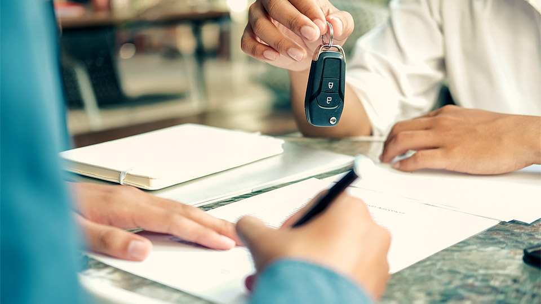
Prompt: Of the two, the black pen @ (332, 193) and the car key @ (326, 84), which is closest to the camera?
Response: The black pen.

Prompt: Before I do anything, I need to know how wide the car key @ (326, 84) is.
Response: About 3.6 centimeters.

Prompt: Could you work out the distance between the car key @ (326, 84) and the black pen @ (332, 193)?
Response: About 22.2 centimeters.

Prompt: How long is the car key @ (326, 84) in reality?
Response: About 9.9 centimeters.

